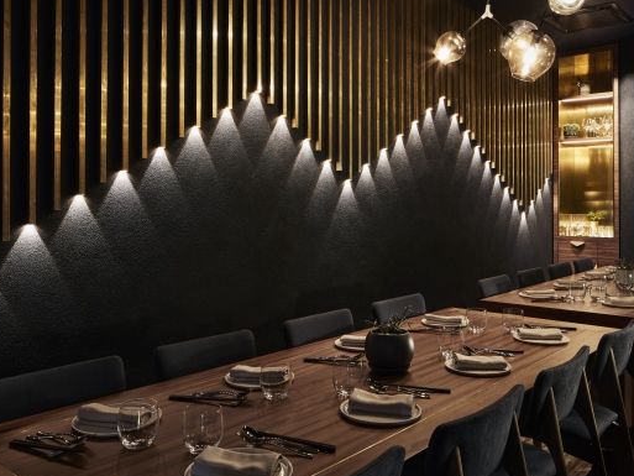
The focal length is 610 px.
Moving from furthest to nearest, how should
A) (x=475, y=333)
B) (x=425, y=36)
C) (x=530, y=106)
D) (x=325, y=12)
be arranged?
(x=530, y=106) → (x=425, y=36) → (x=325, y=12) → (x=475, y=333)

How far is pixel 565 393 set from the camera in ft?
7.46

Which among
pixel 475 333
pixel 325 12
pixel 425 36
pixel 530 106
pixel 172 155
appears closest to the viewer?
pixel 475 333

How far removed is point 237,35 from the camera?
152 inches

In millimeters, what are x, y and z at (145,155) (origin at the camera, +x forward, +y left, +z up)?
(3341, 943, 456)

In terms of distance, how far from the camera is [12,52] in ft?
9.37

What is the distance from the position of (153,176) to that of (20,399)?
63.8 inches

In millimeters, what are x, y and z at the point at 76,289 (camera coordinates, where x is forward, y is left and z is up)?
(3136, 1230, -264)

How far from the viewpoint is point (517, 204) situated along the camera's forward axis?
705 centimetres

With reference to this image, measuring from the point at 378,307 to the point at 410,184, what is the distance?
82.8 inches

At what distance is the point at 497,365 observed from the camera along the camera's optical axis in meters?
2.36

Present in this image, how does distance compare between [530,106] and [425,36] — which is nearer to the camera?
[425,36]

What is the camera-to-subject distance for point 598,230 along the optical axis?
7655mm

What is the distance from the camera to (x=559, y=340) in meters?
2.81

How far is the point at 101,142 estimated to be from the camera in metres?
3.17

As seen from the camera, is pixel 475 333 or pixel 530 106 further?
pixel 530 106

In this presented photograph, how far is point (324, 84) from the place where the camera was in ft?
14.8

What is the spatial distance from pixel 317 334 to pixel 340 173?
5.98 ft

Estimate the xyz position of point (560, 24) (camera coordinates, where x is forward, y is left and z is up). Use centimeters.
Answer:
(627, -256, 225)

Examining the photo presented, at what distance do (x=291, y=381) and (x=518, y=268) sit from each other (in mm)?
5526

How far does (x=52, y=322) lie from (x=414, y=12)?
399cm

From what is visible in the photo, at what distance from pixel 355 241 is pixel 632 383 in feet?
7.20

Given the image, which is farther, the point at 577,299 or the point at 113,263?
the point at 577,299
